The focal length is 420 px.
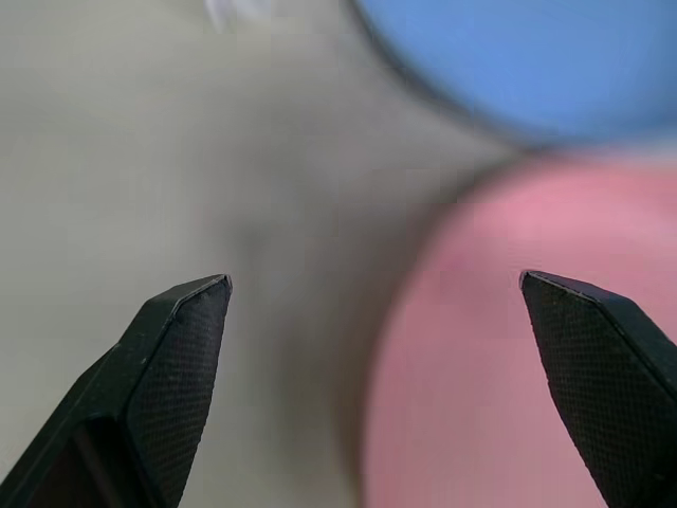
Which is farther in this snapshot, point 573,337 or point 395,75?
point 395,75

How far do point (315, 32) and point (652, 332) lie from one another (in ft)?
0.552

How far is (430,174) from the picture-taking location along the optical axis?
168 mm

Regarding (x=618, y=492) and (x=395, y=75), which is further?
(x=395, y=75)

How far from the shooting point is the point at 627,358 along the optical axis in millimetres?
65

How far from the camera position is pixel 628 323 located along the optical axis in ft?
0.226

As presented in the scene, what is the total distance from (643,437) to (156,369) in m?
0.075

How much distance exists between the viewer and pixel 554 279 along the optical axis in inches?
3.55

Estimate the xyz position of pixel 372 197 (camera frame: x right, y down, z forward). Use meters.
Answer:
(0.016, -0.022, 0.163)

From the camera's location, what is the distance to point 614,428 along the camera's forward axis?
68mm

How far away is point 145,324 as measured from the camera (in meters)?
0.070

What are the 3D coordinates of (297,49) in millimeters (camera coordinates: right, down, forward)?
(-15, -88, 178)

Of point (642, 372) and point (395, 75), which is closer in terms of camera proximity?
point (642, 372)

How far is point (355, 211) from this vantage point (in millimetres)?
161

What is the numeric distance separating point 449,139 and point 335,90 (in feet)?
0.170

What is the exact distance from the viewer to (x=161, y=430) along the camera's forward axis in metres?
0.065

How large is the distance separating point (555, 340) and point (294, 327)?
0.078 metres

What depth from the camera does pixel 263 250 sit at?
5.93 inches

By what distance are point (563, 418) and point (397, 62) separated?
5.99 inches

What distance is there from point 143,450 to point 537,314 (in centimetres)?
8.3

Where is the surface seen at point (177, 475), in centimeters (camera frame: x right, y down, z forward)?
(-2.6, 3.7, 6.9)
